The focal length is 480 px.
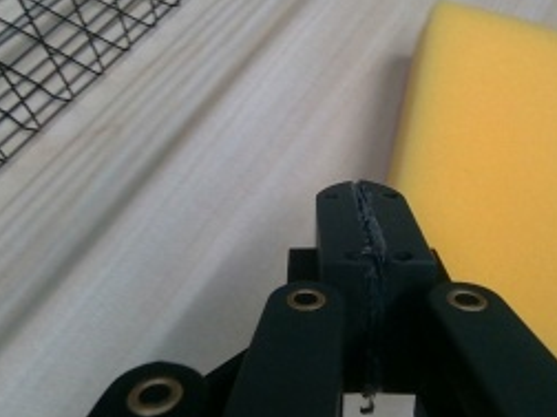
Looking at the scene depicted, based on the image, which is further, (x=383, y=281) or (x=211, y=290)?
(x=211, y=290)

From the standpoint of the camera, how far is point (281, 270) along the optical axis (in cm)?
13.8

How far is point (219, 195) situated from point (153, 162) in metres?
0.023

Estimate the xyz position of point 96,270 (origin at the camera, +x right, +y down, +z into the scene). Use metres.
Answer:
(-0.050, 0.017, 0.136)

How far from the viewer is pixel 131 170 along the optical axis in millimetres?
148

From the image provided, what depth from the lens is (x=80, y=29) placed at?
0.169 m

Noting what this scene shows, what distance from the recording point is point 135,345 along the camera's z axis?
0.421 ft

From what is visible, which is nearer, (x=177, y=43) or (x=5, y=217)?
(x=5, y=217)

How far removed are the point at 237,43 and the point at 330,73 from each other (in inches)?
1.38

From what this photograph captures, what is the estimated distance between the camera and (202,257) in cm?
13.9

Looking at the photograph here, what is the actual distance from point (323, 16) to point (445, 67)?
0.058 meters

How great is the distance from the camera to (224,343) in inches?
5.10

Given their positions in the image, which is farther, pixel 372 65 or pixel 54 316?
pixel 372 65

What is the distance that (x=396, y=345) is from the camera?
7.7 cm

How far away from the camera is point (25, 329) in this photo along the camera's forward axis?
0.129m

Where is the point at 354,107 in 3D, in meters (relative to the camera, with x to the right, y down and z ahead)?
(0.026, -0.035, 0.162)
